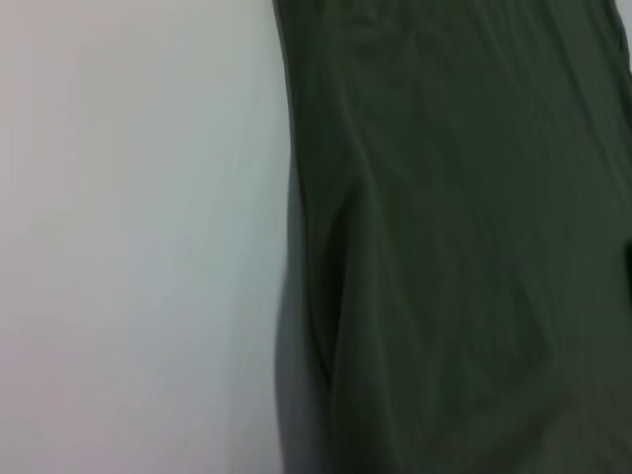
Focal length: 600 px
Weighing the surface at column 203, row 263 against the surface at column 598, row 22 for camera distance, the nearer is the surface at column 203, row 263.
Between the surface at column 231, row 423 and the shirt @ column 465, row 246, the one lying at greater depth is the shirt @ column 465, row 246.
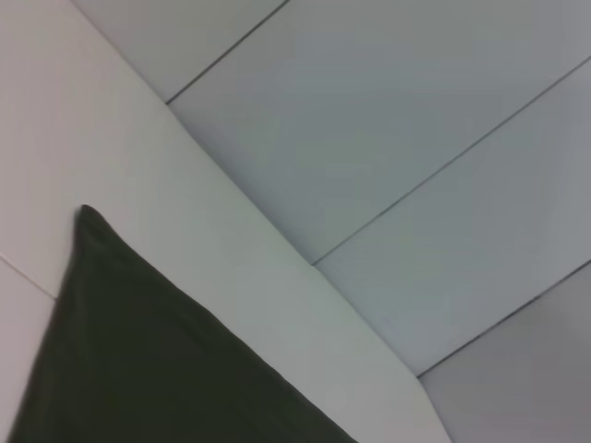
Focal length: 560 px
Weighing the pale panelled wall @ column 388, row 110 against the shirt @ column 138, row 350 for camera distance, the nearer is the shirt.
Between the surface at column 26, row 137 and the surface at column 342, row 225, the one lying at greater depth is the surface at column 342, row 225.
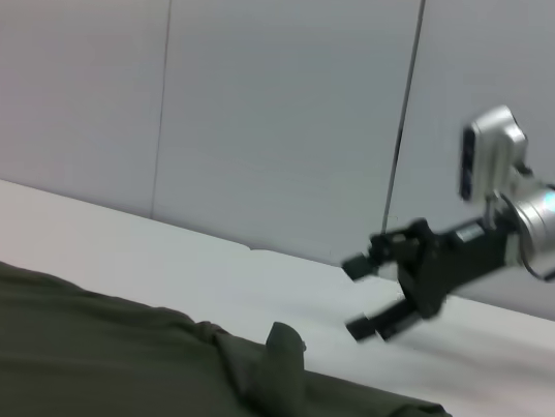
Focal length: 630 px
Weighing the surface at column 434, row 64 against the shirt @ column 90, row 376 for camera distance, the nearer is the shirt @ column 90, row 376.
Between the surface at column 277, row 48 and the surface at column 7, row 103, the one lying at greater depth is the surface at column 7, row 103.
